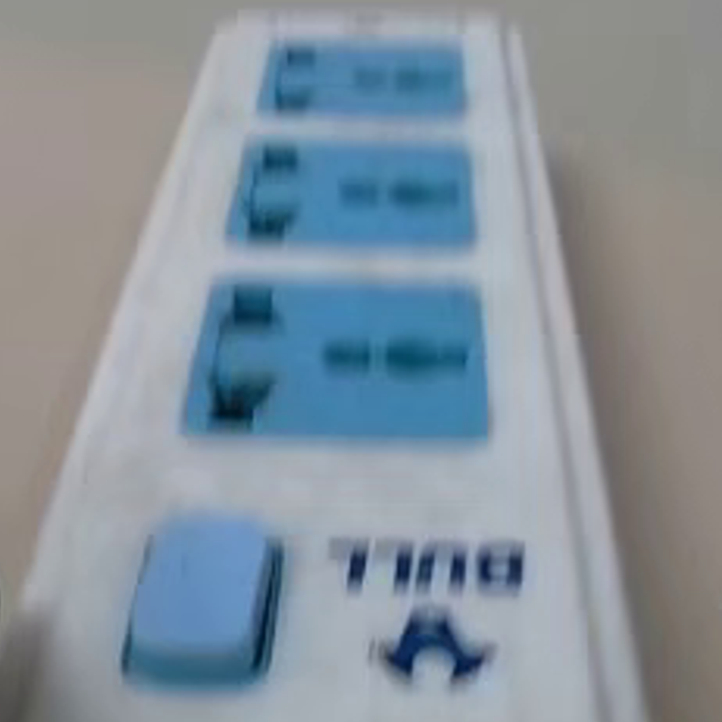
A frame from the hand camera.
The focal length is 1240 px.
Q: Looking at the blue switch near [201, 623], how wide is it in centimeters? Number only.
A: 1.3
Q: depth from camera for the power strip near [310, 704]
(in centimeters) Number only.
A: 11.0
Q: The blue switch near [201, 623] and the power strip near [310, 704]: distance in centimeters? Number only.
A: 1.2
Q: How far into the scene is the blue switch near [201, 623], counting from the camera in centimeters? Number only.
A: 11.3
